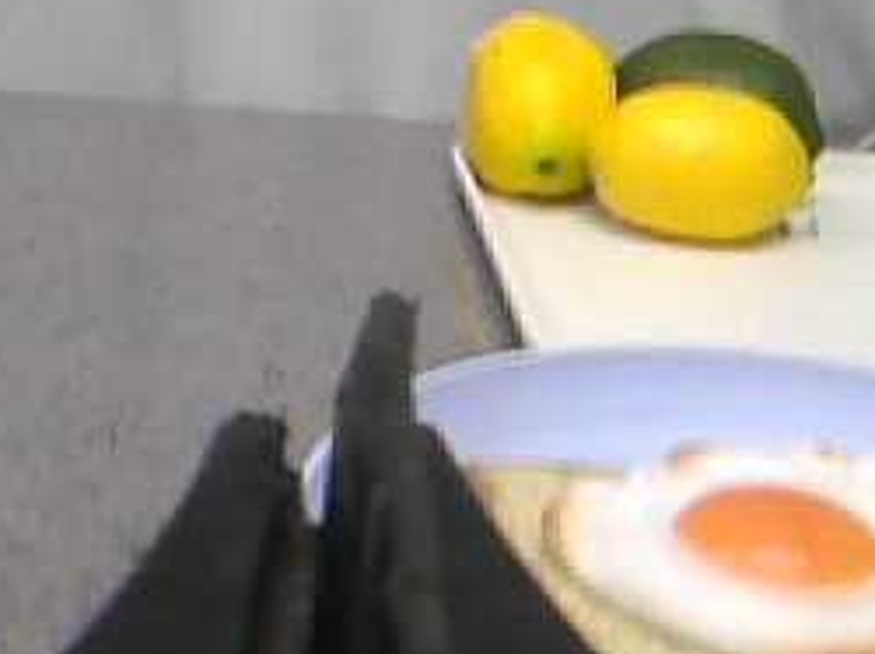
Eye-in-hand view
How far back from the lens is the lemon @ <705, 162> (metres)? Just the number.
0.621
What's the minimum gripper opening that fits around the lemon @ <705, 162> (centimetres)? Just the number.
7.9
